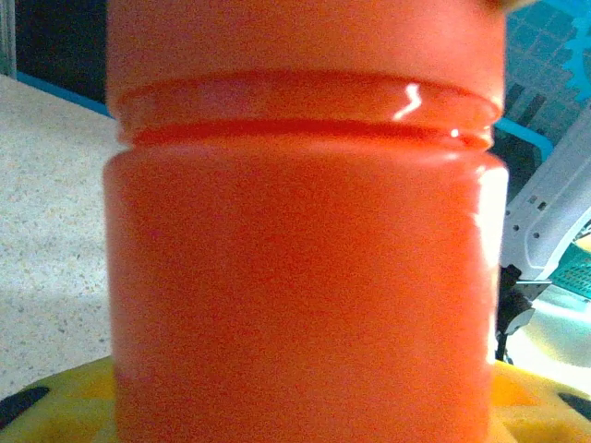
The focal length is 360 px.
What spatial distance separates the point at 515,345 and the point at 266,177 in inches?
23.54

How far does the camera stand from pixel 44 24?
591 millimetres

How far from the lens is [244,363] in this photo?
0.151 ft

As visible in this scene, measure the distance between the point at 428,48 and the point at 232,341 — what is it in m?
0.045

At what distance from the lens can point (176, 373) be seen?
1.90 inches

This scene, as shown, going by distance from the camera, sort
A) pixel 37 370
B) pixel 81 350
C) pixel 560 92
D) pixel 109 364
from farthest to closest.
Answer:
pixel 560 92 > pixel 81 350 > pixel 37 370 > pixel 109 364

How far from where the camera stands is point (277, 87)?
0.045 meters

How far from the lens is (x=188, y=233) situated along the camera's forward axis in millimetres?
46

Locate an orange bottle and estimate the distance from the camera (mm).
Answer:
(295,277), 45 mm

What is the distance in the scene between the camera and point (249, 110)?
0.150 ft

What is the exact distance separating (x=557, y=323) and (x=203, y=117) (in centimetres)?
76.0

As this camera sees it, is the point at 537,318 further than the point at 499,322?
Yes

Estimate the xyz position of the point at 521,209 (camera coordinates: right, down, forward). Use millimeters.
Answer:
(217, -11, 343)

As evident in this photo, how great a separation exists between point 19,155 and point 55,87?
0.880ft

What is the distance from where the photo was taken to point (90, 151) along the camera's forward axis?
1.648ft

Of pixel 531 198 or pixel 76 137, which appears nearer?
pixel 531 198

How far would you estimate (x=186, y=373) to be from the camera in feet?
0.157

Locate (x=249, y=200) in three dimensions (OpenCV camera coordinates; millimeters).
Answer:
(-6, -2, 44)
